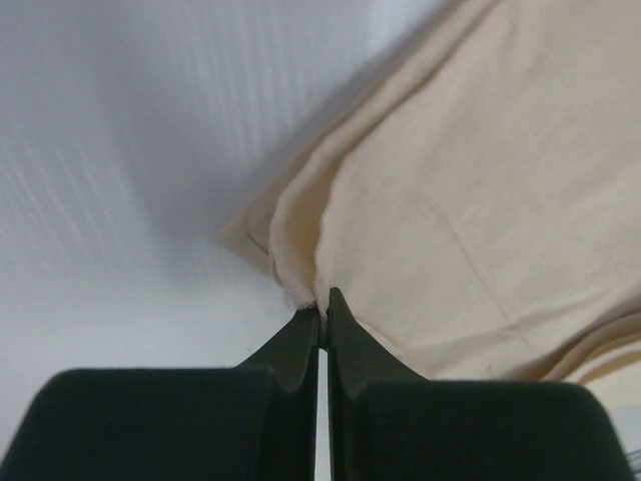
### what is distance of the surface at (384, 338) to the camera
[millimetres] Roughly is fine. Leave out the unit.
190

### distance camera the surface at (126, 312)
[millimetres] Roughly is fine. Leave out the unit.
143

### Say the depth of the surface at (41, 349). [millimetres] Roughly is fine. Leave out the unit.
144

